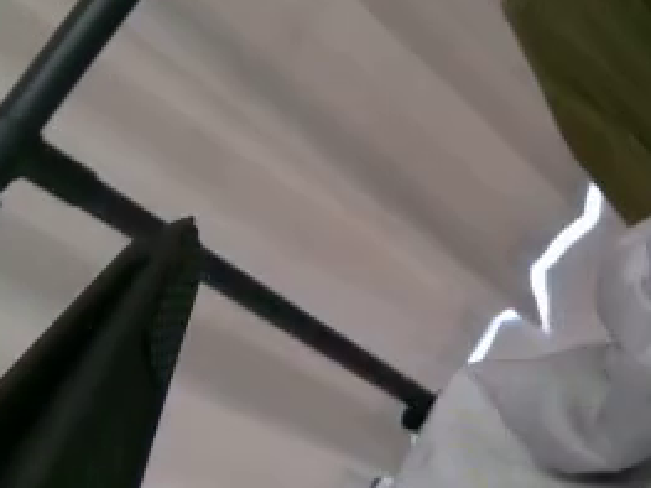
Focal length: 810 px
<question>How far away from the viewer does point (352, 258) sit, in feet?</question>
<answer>4.7 feet</answer>
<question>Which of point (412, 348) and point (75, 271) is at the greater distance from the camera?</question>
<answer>Point (412, 348)</answer>
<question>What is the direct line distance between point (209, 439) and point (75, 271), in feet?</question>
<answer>1.2 feet</answer>
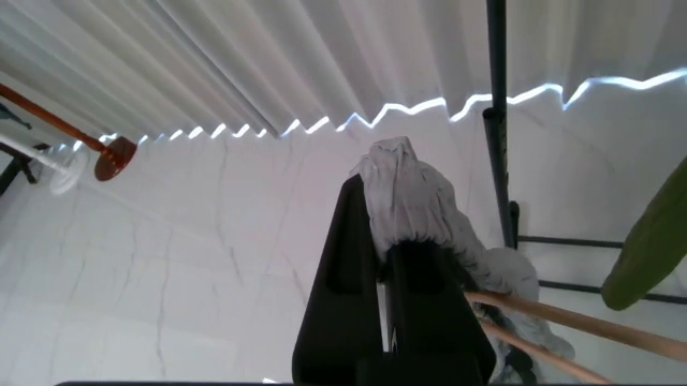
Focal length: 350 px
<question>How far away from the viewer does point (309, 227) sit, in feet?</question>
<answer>5.0 feet</answer>
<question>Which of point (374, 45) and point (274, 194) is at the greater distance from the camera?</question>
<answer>Point (274, 194)</answer>
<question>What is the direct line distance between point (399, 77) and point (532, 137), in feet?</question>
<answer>1.9 feet</answer>
